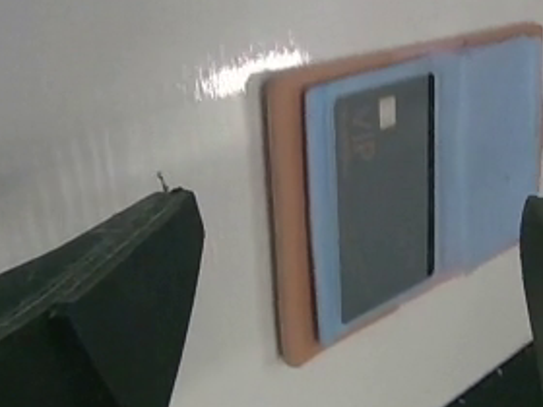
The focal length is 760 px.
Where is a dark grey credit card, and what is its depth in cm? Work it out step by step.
Position in the image: (383, 125)
Endpoints: (383, 88), (383, 305)
Span in pixels = 305 - 88 = 217 px
True span ~ 8.5 cm
Distance from the camera = focal length * true span / span in pixels = 760 * 8.5 / 217 = 29.8 cm
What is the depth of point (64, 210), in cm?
20.1
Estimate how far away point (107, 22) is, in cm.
20.1
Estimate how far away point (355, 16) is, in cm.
26.7
